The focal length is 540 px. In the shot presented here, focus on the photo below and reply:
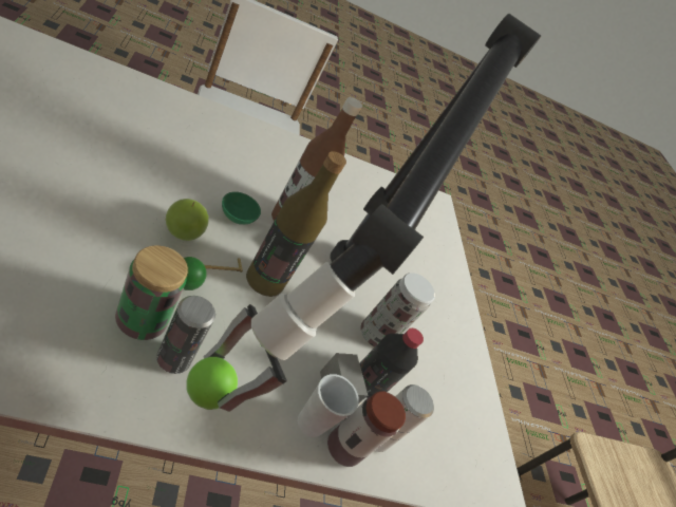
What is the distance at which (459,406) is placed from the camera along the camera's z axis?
1015 millimetres

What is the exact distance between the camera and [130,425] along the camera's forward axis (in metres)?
0.71

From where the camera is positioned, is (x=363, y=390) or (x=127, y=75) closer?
(x=363, y=390)

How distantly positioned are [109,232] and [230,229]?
0.753 ft

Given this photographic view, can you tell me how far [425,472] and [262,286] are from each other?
1.341 feet

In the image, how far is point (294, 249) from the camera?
88.7cm

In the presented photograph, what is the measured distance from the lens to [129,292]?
73.4 cm

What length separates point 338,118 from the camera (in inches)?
37.82

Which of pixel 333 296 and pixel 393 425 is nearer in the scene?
pixel 333 296

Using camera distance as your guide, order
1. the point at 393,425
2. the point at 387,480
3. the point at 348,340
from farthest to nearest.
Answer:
1. the point at 348,340
2. the point at 387,480
3. the point at 393,425

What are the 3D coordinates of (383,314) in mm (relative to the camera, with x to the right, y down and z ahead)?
(80, 107, 961)

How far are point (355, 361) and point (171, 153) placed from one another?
0.58 metres

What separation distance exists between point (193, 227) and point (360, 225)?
1.051ft

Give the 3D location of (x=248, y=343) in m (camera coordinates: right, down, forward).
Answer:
(-0.148, 0.150, 0.887)

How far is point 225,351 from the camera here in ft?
2.27

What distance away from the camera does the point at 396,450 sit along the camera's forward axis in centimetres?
88.7

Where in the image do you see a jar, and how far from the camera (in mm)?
(367, 429), 750 mm

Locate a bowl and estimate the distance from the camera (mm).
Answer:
[240,208], 1085 mm

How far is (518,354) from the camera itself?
271.1 cm

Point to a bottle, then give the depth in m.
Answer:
(391, 360), 0.861 m
